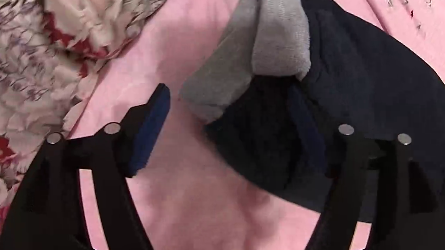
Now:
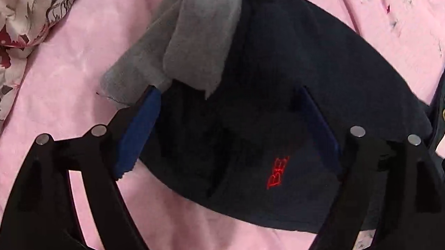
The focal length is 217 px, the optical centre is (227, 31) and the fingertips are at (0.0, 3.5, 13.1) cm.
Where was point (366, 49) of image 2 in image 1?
[399, 50]
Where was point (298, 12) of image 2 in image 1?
[343, 21]
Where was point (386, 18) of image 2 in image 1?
[411, 22]
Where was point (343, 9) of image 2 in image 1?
[374, 18]
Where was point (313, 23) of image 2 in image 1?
[354, 31]
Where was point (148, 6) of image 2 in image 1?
[216, 26]
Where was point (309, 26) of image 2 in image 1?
[351, 34]
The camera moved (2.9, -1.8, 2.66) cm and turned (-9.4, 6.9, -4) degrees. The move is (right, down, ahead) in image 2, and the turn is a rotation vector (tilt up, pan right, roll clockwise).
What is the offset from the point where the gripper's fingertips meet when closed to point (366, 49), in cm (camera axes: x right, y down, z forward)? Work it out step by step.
Same point in image 1: (399, 50)
Lens distortion: too large to triangulate
Estimated depth ≈ 15.7 cm
Right of the camera ≈ 11.8 cm
Down from the camera ≈ 1.6 cm
Offset = (right, down, depth) - fingertips = (11.8, 1.6, 15.7) - (0.0, 3.5, 13.1) = (11.8, -1.9, 2.6) cm
Is that point where the fingertips would close? no
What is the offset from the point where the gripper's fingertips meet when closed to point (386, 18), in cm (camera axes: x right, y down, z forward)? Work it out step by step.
Same point in image 1: (411, 22)
Lens distortion: too large to triangulate
Estimated depth ≈ 24.1 cm
Right of the camera ≈ 21.9 cm
Down from the camera ≈ -1.8 cm
Offset = (right, down, depth) - fingertips = (21.9, -1.8, 24.1) - (0.0, 3.5, 13.1) = (21.9, -5.3, 11.0) cm
Is that point where the fingertips would close? no
